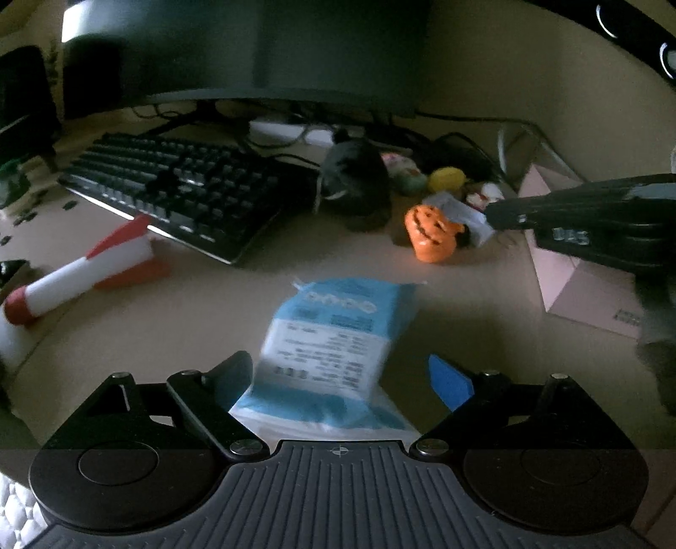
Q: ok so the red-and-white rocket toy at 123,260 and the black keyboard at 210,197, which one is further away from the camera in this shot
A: the black keyboard
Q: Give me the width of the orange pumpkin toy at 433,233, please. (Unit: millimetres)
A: approx. 53 mm
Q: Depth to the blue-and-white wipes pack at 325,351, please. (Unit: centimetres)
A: approx. 15 cm
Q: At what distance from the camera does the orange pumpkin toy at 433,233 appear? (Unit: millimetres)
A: approx. 254 mm
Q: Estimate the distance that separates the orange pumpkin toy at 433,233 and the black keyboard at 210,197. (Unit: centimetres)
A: approx. 20 cm
